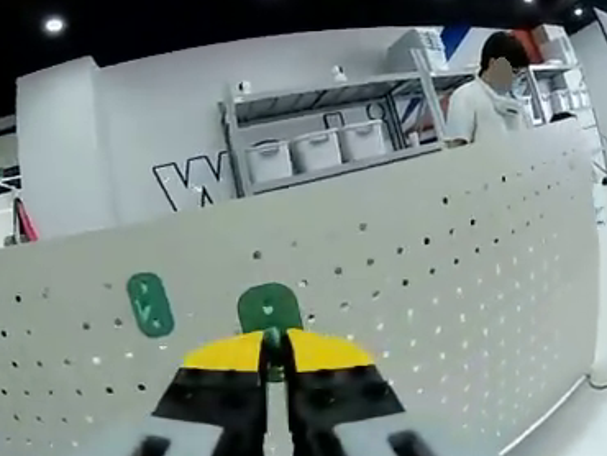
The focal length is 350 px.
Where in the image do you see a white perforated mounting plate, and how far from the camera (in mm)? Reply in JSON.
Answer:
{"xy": [443, 261], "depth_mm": 265}

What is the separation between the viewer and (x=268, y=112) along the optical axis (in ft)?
7.779

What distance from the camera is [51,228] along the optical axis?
2000 mm

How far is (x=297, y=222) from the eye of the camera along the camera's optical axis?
23.3 centimetres

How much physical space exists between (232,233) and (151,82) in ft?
8.970

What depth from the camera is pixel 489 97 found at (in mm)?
1289

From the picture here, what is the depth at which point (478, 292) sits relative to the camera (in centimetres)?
27.6

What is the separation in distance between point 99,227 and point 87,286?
230.3 cm

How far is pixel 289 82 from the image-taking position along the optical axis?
2.713 m

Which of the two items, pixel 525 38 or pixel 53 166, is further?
pixel 525 38

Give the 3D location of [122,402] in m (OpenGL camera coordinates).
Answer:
(-0.125, -0.134, -0.205)

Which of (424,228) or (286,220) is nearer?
(286,220)

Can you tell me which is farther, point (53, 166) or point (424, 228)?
point (53, 166)

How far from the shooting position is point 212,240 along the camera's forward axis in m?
0.219

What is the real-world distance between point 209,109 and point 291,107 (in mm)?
664

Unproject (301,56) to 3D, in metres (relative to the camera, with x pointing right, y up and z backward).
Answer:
(-0.001, 1.479, -2.748)

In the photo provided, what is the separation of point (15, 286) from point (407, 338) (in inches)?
11.70

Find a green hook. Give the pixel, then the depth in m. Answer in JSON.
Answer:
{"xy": [271, 304], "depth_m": 0.137}

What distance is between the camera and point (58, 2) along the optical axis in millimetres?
1767
